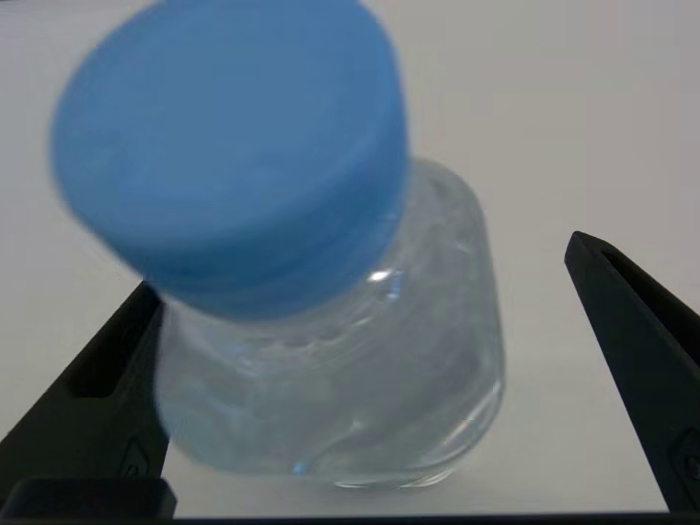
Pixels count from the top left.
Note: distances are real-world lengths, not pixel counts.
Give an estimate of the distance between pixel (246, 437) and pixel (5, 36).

Roughly 375mm.

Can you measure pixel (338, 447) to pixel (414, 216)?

Roughly 116mm in a straight line.

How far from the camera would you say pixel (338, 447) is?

The depth is 177mm.

